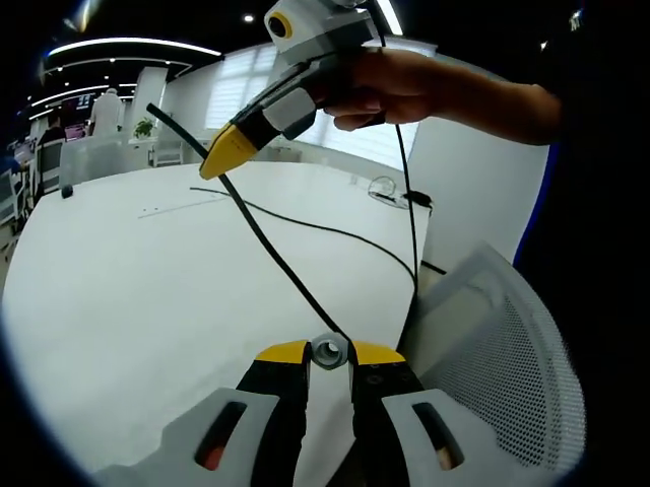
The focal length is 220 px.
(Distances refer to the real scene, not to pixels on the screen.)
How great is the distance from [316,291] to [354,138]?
259.4 centimetres

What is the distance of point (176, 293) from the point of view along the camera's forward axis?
237 millimetres

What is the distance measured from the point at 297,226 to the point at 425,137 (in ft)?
7.381

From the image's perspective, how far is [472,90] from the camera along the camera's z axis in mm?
120

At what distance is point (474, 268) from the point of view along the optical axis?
29.6cm

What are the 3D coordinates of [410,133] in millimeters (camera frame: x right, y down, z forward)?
(959, -1313, 2113)

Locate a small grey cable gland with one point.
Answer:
(327, 350)

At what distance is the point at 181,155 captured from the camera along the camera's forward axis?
2.654 metres

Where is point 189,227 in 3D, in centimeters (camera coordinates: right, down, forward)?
(-30.0, -4.0, 39.4)

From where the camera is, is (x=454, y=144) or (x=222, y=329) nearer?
(x=222, y=329)

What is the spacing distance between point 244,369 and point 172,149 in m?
3.725

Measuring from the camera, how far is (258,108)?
11.8cm

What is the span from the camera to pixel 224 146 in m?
0.123

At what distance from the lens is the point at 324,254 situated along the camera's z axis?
1.477ft

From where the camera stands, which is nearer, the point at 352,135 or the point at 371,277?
the point at 371,277

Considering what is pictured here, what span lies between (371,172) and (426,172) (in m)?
0.678

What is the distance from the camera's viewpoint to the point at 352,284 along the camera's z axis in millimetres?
377

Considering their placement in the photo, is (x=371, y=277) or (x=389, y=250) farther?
(x=389, y=250)
